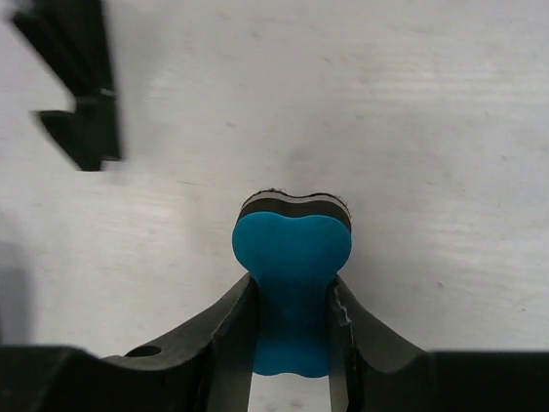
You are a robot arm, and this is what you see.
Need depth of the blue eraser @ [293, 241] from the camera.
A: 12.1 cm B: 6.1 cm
A: 12.1 cm
